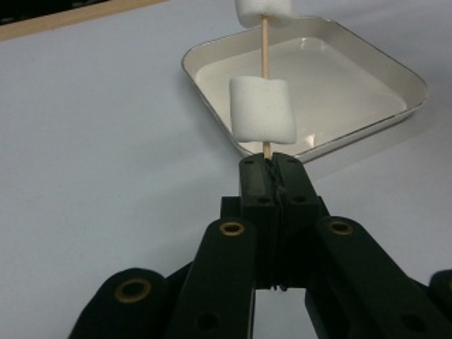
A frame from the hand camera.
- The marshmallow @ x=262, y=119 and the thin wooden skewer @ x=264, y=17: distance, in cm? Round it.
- 6 centimetres
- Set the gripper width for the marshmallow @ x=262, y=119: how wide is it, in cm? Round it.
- 3 centimetres
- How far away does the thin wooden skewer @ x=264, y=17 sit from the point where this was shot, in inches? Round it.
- 6 inches
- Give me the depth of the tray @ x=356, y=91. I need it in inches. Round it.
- 10 inches
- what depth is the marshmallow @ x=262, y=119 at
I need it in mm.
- 132 millimetres
